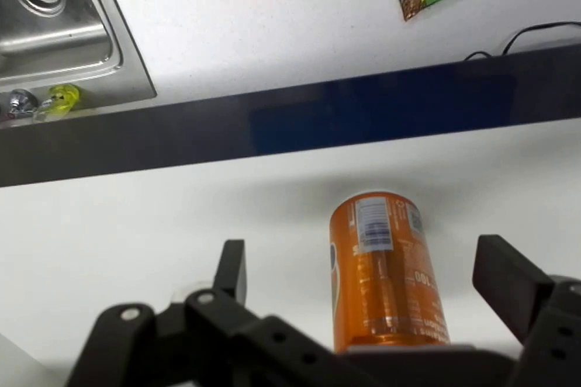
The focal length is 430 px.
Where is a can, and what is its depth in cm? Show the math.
Pixel: (383, 285)
Endpoints: (331, 273), (431, 266)
Size in the image = √((431 - 331)² + (273 - 266)²) = 100 px
Physical size ≈ 5.3 cm
Distance = focal length · physical size / size in the image = 430 · 5.3 / 100 = 22.8 cm
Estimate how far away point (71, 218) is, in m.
0.286
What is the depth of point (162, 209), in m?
0.275
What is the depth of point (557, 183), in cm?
24.6
